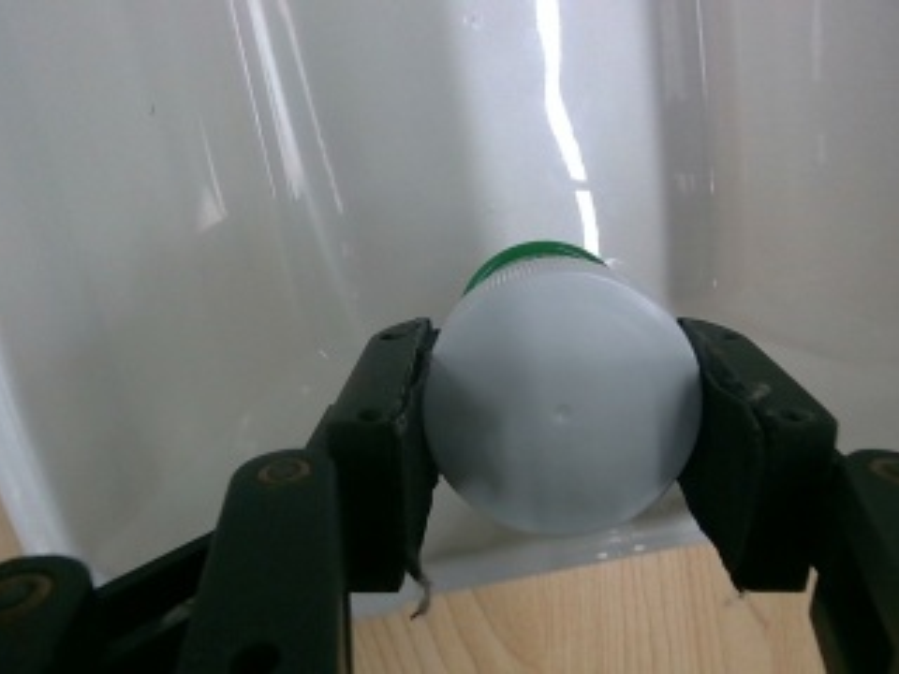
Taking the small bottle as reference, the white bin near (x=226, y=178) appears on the left side in the photo.
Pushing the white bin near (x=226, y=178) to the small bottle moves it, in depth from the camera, closer
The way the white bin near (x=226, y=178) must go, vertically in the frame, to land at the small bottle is down.
